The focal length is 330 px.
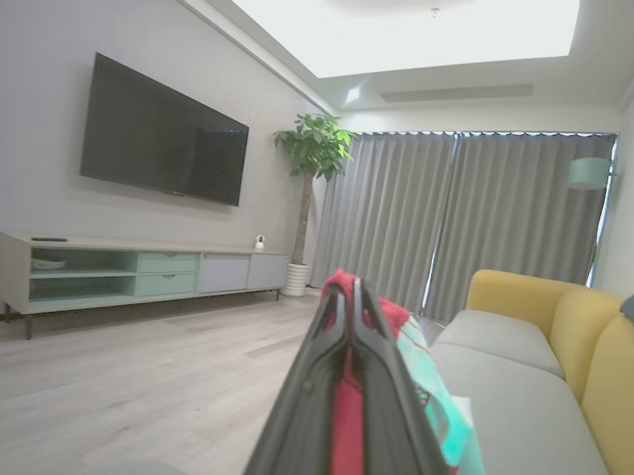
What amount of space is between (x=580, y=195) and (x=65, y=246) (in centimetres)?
398.1

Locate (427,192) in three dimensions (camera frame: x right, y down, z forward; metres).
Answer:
(1.262, -0.509, 3.667)

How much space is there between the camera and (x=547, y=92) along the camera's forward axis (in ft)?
9.644

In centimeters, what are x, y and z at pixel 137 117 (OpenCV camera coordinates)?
(-115.4, -77.1, 225.2)

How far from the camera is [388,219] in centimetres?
387.4

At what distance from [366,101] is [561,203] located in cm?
246.9

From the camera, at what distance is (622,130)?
2.695m

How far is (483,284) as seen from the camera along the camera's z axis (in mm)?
2461

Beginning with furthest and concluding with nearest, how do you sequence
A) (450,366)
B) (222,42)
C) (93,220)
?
(222,42) > (93,220) > (450,366)

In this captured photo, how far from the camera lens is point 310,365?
71mm

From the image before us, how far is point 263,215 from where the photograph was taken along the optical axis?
3418 millimetres

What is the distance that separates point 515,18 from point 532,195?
5.386ft

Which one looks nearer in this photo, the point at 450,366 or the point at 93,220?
the point at 450,366

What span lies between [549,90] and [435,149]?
1181mm

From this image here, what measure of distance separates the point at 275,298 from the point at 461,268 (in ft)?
6.644

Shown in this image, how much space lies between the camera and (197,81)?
2698 millimetres

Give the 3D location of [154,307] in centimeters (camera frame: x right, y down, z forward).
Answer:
(-122.7, 53.1, 252.9)

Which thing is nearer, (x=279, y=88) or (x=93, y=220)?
(x=93, y=220)

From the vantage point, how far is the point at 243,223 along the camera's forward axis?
3.209 meters

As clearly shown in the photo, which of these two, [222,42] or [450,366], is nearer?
[450,366]

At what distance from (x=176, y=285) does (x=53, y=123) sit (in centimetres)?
115.5

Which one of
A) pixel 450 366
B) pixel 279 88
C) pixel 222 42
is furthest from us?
pixel 279 88

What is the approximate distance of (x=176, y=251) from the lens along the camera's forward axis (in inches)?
87.99
